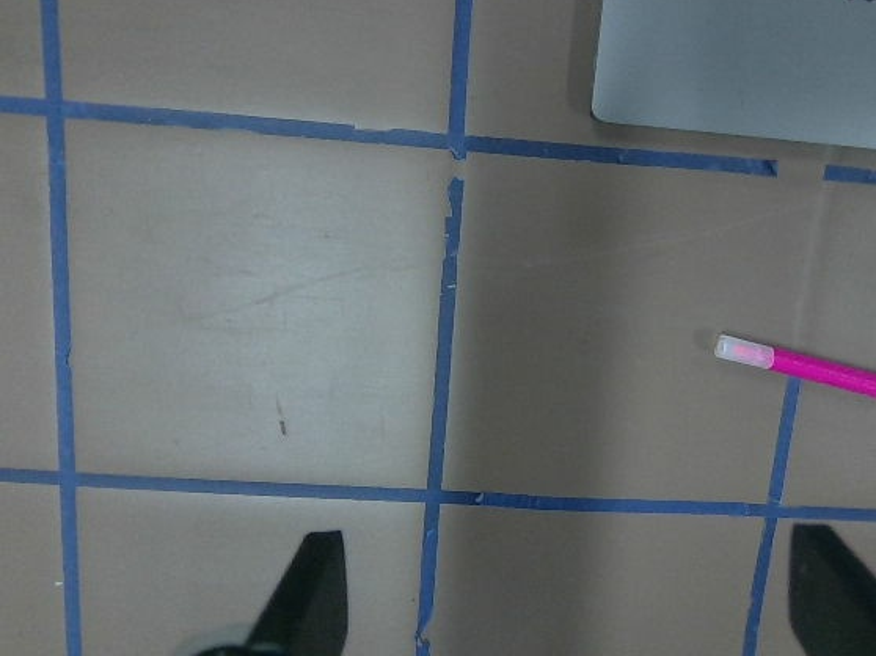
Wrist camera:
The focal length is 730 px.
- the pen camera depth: 491 mm
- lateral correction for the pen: right
